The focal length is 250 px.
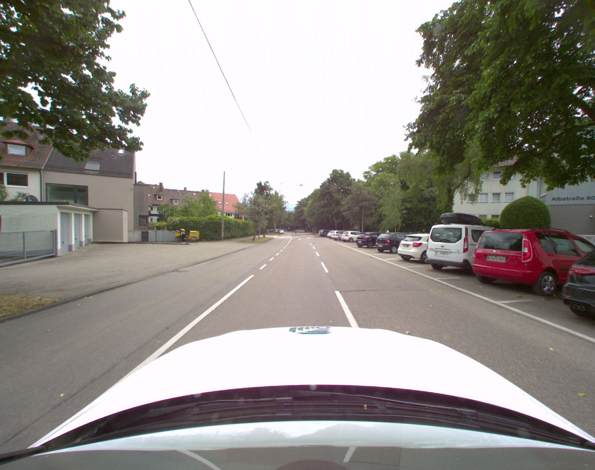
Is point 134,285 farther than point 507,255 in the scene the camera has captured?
Yes

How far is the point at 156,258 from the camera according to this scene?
13.3 meters

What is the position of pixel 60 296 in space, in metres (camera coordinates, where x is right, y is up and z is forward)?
(-5.31, -1.36, 5.95)

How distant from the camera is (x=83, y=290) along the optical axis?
21.5 feet

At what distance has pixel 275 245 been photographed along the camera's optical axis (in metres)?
25.8

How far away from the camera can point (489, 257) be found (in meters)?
6.78

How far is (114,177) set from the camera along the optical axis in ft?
93.6

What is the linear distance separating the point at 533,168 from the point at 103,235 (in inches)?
1080

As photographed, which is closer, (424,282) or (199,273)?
(424,282)

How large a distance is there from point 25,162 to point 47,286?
2825 cm

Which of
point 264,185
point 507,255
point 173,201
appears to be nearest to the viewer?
point 507,255

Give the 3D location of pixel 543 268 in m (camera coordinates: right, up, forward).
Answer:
(5.89, -0.80, 5.91)

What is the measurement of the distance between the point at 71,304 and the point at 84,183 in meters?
28.7

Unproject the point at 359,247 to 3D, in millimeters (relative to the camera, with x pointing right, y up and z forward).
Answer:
(5551, -1108, 22563)

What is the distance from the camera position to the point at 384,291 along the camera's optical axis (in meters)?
6.40

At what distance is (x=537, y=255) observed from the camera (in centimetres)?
591

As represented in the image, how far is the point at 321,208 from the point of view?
58.5m

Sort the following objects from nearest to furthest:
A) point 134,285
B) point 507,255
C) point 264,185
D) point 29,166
point 507,255 < point 134,285 < point 29,166 < point 264,185

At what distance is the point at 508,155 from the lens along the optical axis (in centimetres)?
1048

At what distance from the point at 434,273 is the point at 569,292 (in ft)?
15.4

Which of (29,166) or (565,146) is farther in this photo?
(29,166)

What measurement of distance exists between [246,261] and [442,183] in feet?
65.5

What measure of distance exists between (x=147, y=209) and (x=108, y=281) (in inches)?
1017
